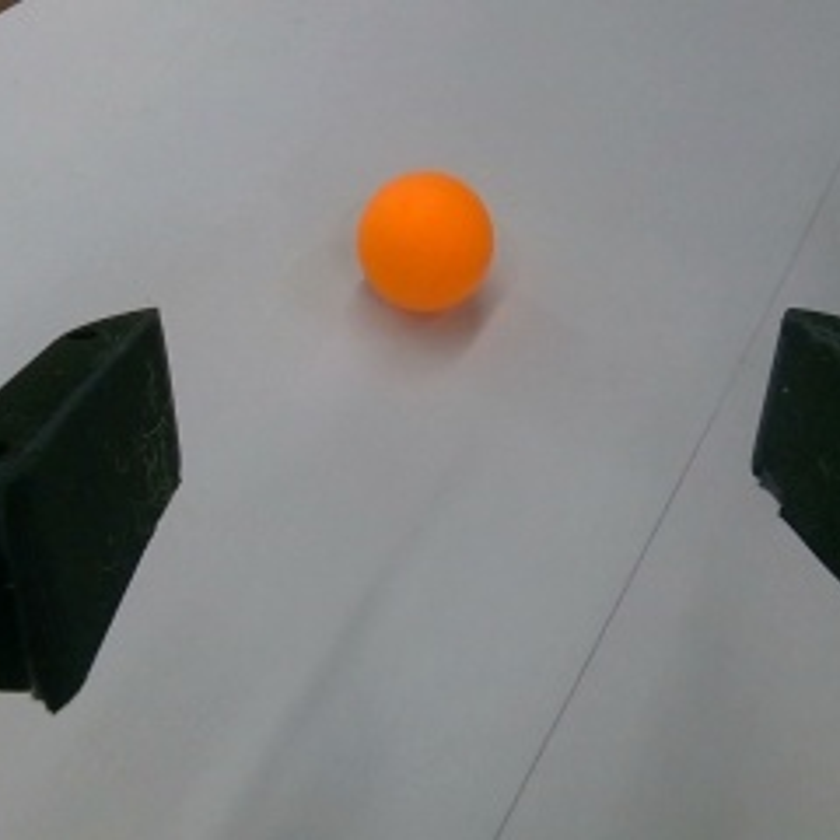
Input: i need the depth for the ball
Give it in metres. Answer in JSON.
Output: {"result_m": 0.206}
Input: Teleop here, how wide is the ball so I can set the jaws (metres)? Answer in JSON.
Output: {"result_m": 0.038}
